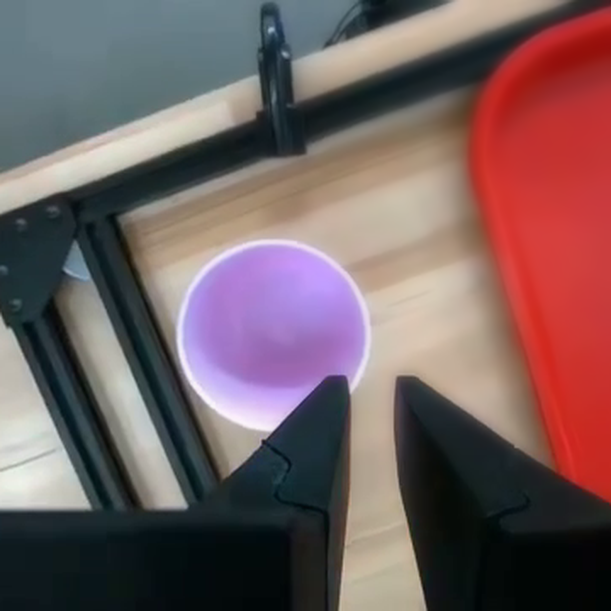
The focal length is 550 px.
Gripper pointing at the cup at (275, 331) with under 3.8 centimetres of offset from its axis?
Nope.

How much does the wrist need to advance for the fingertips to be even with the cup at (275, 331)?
20.8 centimetres.

